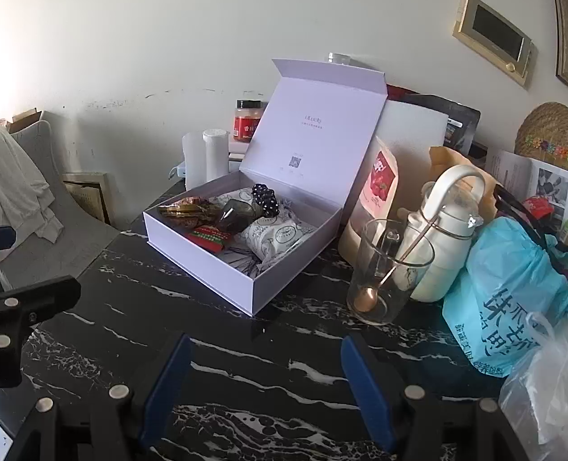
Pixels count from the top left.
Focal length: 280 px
Work out which of the spot at pixel 451,274 and the spot at pixel 66,104 is closer to the camera. -> spot at pixel 451,274
Work out which of the spot at pixel 125,76 and the spot at pixel 124,274 is closer to the camera. -> spot at pixel 124,274
Work out which of the spot at pixel 165,223 and the spot at pixel 321,439 is closer to the camera. -> spot at pixel 321,439
From the camera's point of view, is the spot at pixel 416,394 more than 40 millimeters away? Write 1 for yes and 0 for no. -> 1
So how far is the spot at pixel 66,104 from the spot at pixel 124,274? (in mm) -> 912
Not the pixel distance, the real one: how far is the spot at pixel 125,76 from the spot at pixel 321,439? (in mm) -> 991
What's the spatial distance between the spot at pixel 165,223 and the spot at pixel 416,394? (in mm) -> 417
